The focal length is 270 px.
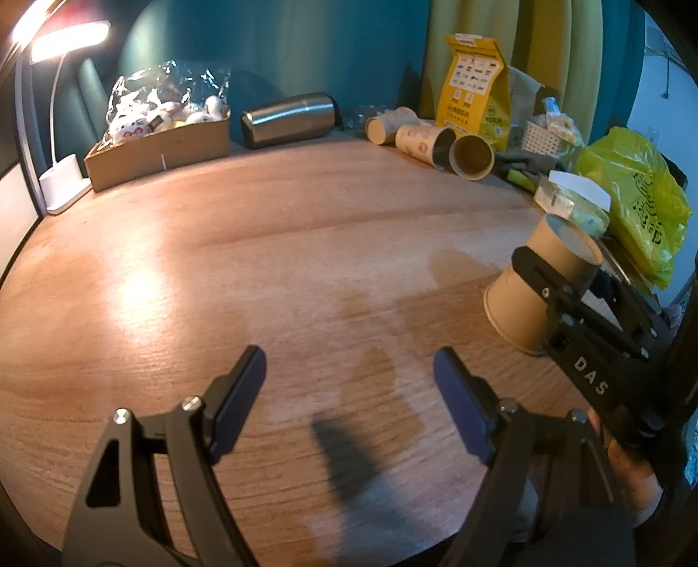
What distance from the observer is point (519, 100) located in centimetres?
38.4

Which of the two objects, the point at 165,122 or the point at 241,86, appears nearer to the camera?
the point at 165,122

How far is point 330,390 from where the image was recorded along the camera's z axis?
5.36 inches

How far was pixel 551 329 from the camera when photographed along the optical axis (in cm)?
9.4

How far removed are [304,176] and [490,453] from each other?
32.7 cm

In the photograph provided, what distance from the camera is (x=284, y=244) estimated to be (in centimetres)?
21.6

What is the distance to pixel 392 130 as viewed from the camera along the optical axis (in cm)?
40.9

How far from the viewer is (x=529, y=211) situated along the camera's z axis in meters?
0.328

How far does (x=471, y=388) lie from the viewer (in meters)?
0.081

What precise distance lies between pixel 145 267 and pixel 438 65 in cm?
68.2

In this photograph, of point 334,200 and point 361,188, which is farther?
point 361,188

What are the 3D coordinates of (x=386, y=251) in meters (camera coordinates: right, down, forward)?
(0.033, -0.027, 0.223)

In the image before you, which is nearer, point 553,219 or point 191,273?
point 553,219

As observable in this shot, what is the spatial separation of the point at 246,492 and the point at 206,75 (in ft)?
1.819

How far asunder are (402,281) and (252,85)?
48.6 centimetres

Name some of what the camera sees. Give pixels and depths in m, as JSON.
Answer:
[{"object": "cup", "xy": [518, 309], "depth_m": 0.154}]

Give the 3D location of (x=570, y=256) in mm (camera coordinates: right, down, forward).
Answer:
(129, -15, 114)

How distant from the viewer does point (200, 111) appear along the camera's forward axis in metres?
0.325
